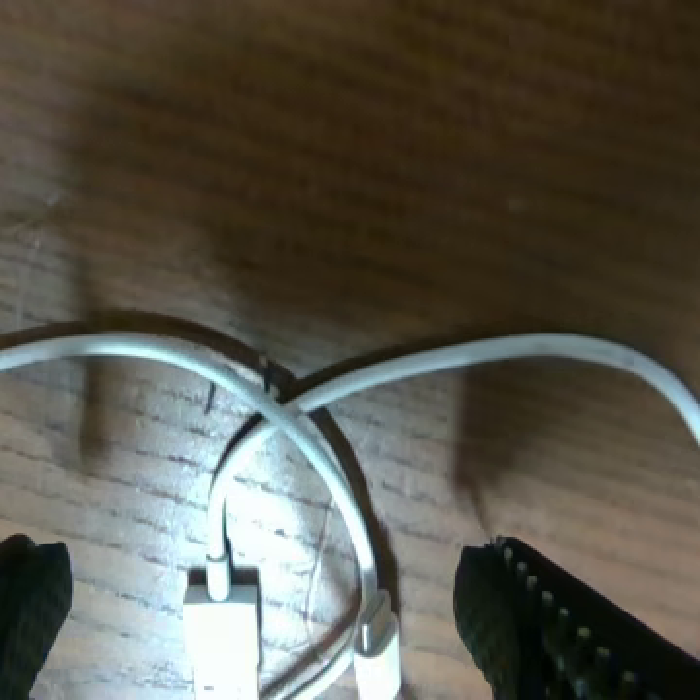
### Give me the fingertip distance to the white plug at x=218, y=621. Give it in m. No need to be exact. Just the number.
0.03

